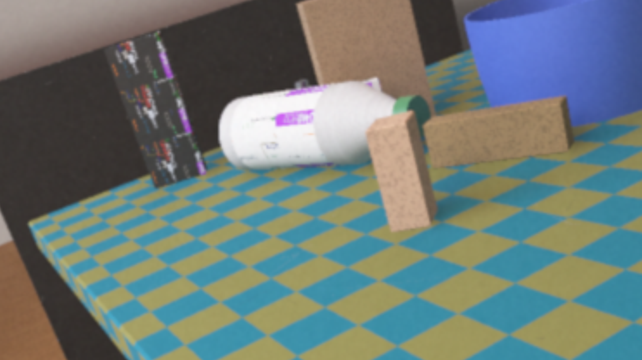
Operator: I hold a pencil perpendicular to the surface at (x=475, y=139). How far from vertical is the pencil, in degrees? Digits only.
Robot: 90
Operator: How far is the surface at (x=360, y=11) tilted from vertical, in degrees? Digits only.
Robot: 0
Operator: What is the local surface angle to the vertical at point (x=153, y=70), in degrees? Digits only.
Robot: 0
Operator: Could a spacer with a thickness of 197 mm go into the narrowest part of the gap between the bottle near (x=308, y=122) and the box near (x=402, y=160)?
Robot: Nope
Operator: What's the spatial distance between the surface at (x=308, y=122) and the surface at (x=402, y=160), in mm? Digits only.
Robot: 177
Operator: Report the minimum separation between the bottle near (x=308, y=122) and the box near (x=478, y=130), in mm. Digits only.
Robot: 16
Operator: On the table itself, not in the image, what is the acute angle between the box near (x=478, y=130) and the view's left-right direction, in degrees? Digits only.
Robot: 28
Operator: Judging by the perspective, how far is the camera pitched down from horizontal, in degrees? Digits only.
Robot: 15
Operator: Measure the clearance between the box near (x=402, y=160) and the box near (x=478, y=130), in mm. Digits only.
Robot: 80
